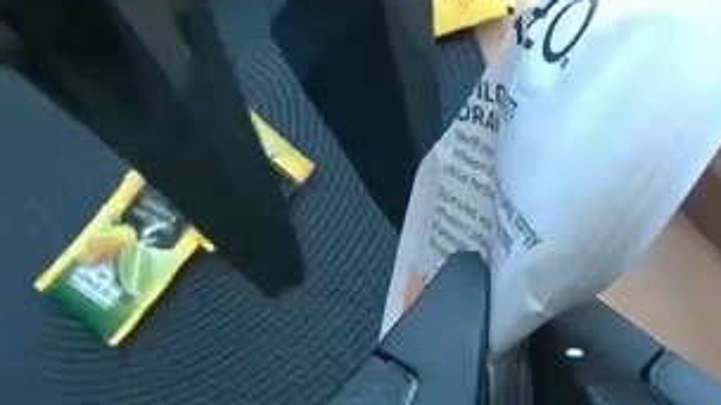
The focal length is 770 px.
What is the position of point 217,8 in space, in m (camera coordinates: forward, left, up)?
(0.492, 0.089, 0.123)

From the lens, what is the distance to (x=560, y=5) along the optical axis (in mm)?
101

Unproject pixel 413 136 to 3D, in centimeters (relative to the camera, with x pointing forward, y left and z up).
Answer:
(15.7, -1.1, 1.4)

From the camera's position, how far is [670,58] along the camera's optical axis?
0.088 m

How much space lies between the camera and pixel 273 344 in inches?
13.78

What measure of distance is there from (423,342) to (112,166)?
389mm

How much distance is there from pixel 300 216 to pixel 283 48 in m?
0.193

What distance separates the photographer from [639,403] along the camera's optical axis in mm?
64

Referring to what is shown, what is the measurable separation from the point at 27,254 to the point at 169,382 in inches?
4.84

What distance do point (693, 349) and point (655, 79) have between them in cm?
23.8

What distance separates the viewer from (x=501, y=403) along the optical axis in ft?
0.296

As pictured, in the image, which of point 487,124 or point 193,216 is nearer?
point 487,124

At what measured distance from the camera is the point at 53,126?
1.547ft

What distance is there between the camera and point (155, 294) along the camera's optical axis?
1.240ft

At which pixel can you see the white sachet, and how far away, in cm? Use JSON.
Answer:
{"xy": [594, 150], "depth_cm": 8.9}

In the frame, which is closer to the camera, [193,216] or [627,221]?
[627,221]

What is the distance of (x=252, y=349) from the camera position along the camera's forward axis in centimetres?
35.2

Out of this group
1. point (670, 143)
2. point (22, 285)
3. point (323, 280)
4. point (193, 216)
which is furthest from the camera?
point (22, 285)
